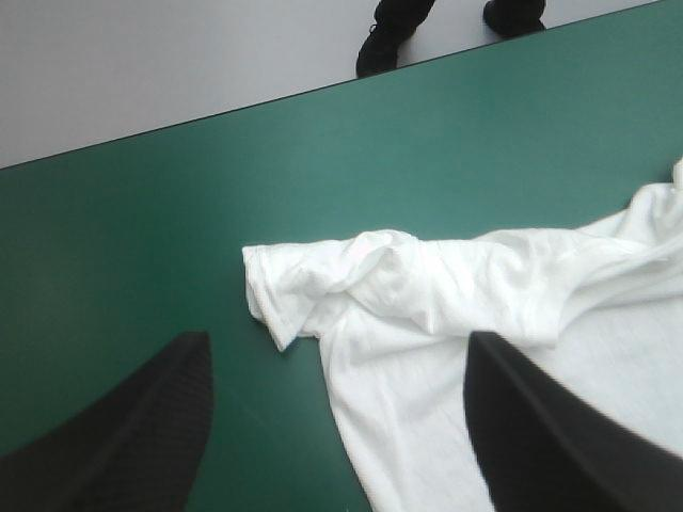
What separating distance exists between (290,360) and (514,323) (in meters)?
0.174

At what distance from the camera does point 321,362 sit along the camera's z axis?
15.85 inches

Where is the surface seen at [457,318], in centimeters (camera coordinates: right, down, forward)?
(9.3, 6.9, 41.0)

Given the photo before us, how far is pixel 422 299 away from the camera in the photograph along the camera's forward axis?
41.3 cm

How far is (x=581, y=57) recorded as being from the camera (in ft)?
1.652

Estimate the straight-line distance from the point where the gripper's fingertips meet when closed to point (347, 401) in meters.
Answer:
0.283

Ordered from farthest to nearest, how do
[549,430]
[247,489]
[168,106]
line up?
[168,106]
[247,489]
[549,430]

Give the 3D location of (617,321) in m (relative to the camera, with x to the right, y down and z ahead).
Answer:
(0.215, 0.071, 0.410)

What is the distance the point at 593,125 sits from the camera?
47.6 centimetres

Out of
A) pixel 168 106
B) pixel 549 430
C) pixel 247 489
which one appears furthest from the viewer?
pixel 168 106

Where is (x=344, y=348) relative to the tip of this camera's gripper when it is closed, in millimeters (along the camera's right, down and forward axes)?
(4, 59, 283)

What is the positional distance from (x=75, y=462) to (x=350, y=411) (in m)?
0.336

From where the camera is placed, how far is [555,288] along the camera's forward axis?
413 millimetres

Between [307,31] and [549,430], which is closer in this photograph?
[549,430]

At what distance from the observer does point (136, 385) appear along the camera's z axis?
9.1cm

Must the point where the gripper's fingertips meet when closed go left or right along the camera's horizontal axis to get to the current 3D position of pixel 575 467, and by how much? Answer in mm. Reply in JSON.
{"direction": "right", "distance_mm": 30}

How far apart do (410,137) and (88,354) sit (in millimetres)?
321

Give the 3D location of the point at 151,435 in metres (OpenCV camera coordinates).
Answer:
(-0.030, 0.033, 0.085)

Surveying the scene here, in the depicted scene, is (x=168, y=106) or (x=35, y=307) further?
(x=168, y=106)

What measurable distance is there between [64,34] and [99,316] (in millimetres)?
1172

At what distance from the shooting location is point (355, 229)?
44.1 centimetres

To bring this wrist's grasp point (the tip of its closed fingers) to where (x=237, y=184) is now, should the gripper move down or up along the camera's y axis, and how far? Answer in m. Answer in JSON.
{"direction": "up", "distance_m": 0.071}

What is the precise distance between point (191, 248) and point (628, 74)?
0.427m

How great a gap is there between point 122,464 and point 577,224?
43.3 cm

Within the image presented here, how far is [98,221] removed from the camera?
451 millimetres

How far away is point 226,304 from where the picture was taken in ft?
1.381
